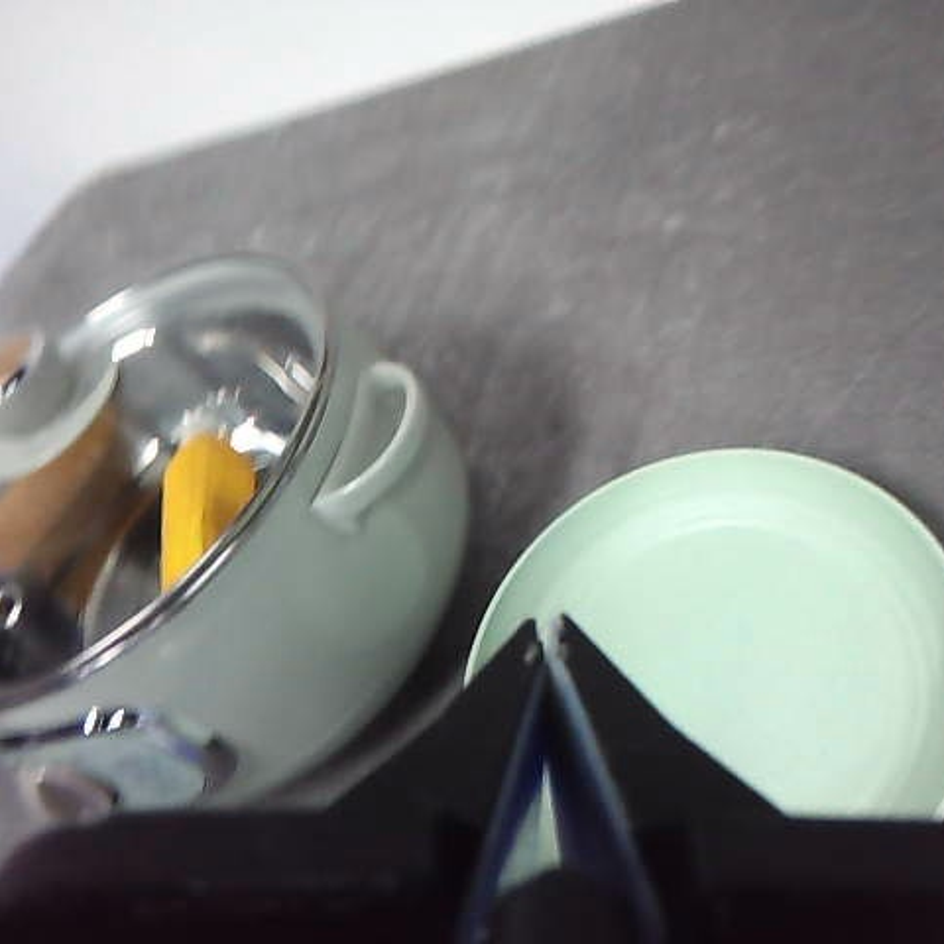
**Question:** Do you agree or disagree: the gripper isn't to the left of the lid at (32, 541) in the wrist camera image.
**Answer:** Agree

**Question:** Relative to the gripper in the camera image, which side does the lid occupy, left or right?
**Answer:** Left

